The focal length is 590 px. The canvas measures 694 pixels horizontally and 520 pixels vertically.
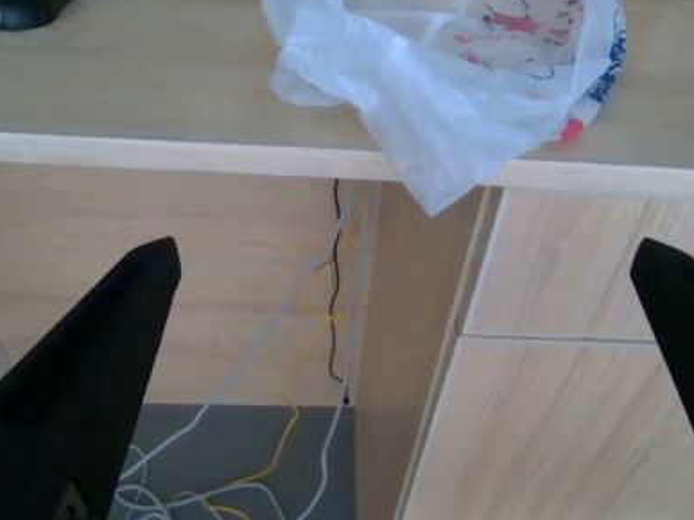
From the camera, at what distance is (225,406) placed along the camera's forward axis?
1151 millimetres

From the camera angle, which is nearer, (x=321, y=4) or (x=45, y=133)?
(x=321, y=4)

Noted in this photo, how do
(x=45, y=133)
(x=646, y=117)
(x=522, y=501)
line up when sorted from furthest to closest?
(x=522, y=501) > (x=646, y=117) > (x=45, y=133)

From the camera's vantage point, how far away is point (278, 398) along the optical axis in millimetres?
1146

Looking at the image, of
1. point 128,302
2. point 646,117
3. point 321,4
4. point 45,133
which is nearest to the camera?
point 128,302

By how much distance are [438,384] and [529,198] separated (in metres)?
0.179

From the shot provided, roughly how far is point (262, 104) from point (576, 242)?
199mm

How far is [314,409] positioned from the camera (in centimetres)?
114.0

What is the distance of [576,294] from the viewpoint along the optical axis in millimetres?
371

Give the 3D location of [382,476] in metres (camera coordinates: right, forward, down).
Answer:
(0.045, 0.694, 0.260)

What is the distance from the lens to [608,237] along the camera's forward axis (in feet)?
1.119

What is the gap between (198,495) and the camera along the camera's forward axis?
1.035 meters

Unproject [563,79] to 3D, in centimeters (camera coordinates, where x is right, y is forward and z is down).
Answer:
(11.7, 31.2, -9.6)

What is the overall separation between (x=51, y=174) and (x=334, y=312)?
18.18 inches

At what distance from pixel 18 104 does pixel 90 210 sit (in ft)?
1.852

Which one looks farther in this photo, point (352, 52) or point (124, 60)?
point (124, 60)

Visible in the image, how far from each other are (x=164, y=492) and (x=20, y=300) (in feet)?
1.351

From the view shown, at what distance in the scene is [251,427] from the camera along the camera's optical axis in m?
1.122

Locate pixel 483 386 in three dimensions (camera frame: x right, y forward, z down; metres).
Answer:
(0.104, 0.434, 0.095)

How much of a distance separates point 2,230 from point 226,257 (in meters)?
0.325

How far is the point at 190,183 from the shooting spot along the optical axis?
834 mm

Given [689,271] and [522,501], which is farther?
[522,501]

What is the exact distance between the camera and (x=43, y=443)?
7.8 centimetres
